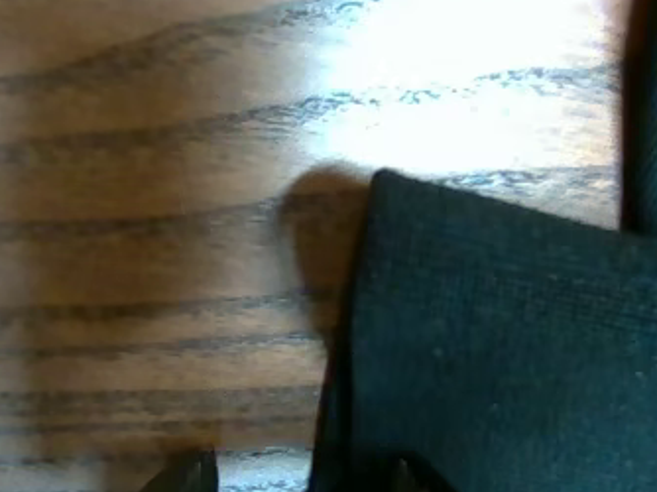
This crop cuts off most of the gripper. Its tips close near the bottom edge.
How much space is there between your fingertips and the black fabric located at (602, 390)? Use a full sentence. The black fabric located at (602, 390) sits 4.6 cm from the gripper's fingertips.
